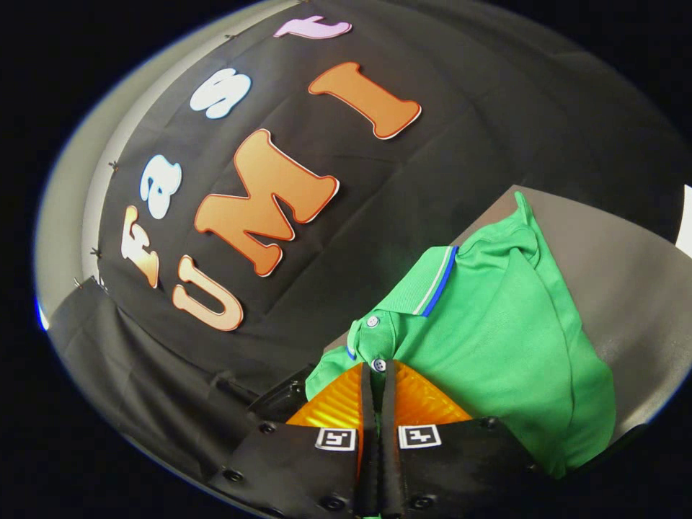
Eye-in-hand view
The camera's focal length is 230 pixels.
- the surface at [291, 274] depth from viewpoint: 28.3 inches.
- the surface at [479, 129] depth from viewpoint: 19.1 inches.
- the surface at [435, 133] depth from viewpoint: 20.1 inches.
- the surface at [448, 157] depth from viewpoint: 21.2 inches.
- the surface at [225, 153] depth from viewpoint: 22.0 inches.
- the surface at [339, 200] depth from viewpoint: 24.1 inches.
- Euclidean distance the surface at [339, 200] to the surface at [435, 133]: 13.7 inches.
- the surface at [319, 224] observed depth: 25.4 inches.
